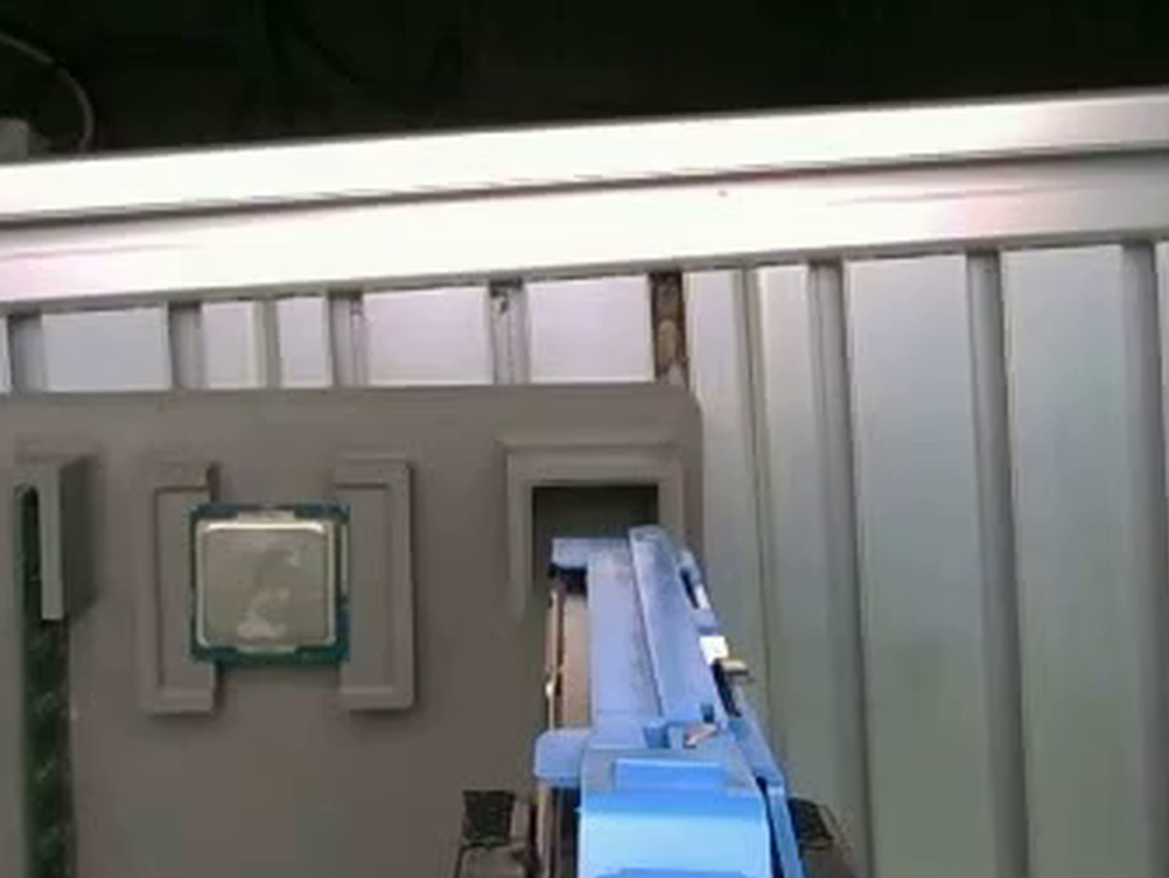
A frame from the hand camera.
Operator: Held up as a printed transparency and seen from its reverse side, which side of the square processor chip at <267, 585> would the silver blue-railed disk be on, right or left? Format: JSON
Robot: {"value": "left"}
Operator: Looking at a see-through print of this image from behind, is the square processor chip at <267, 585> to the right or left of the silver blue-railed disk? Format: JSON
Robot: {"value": "right"}
